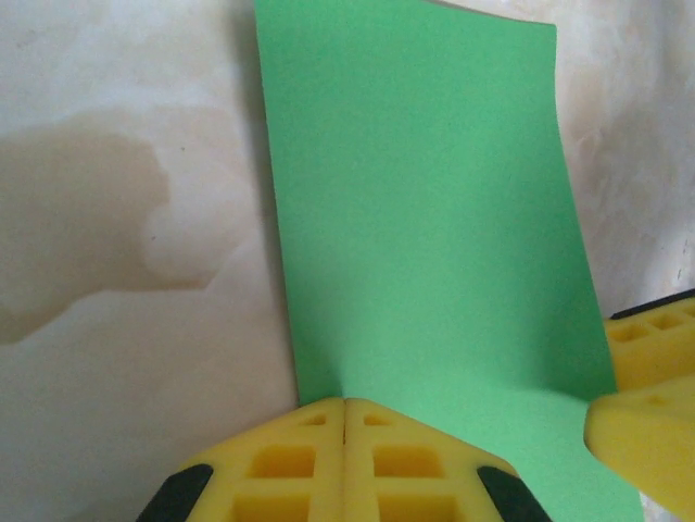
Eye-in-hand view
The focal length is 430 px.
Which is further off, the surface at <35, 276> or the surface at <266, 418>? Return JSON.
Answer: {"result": "surface at <266, 418>"}
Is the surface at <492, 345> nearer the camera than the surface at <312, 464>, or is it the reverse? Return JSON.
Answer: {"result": "surface at <312, 464>"}
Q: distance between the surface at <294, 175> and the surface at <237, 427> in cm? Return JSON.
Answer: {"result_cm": 4.9}
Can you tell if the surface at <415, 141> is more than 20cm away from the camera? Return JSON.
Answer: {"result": false}
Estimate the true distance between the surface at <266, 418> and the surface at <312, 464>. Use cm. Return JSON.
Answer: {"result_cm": 1.5}
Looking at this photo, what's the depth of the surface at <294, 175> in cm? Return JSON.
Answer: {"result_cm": 7.9}
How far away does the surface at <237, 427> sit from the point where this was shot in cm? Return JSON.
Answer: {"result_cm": 8.1}
